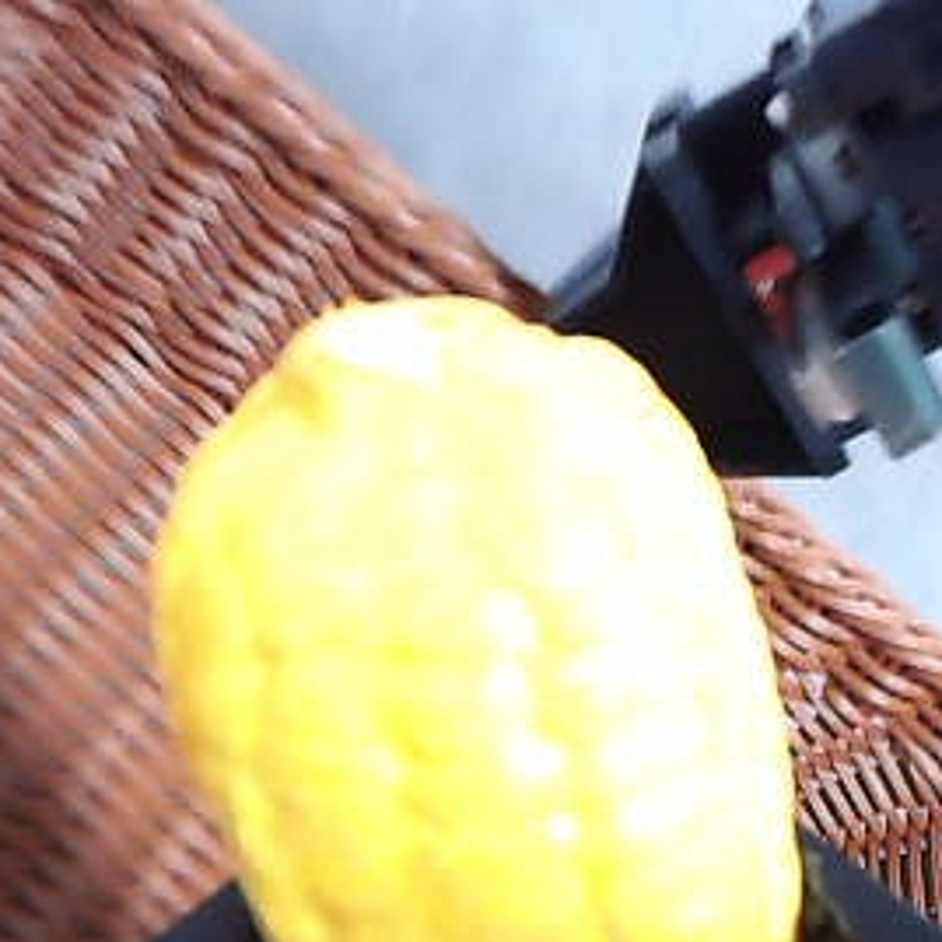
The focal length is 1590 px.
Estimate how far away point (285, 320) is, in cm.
33.9
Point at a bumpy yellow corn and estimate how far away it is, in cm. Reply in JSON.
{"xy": [474, 772], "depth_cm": 9.1}
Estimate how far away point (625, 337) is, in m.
0.298
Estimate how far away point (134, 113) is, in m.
0.326
